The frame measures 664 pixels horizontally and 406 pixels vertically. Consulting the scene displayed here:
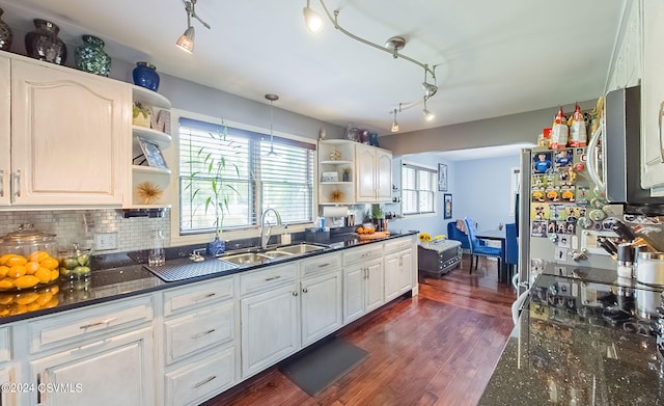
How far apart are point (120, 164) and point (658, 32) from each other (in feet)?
8.02

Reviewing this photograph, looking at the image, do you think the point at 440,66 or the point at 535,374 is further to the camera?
the point at 440,66

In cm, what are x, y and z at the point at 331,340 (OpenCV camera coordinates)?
(0, 132, 271)

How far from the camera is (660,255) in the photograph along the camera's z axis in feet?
4.53

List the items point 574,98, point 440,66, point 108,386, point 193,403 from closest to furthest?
1. point 108,386
2. point 193,403
3. point 440,66
4. point 574,98

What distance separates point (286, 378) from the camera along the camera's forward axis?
217 cm

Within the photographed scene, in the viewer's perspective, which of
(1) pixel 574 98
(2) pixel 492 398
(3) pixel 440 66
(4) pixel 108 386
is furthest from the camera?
(1) pixel 574 98

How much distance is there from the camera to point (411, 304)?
3.59m

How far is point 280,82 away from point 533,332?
232 cm

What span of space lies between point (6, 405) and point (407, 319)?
3.02m

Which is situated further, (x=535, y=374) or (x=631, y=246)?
(x=631, y=246)

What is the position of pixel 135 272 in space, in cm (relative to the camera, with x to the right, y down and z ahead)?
(-129, 46, 185)

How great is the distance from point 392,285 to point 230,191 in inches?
86.1

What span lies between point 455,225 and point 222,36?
17.3 feet

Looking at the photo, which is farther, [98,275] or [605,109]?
[98,275]

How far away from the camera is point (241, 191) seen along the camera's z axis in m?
2.75

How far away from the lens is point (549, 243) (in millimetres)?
2150

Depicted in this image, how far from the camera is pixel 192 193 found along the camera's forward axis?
2410 mm

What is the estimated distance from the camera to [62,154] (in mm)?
1530

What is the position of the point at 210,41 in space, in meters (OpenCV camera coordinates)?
(-0.76, -1.01, 1.76)

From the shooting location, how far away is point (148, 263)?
81.0 inches

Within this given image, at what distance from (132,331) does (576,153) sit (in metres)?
3.08

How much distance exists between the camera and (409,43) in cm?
179
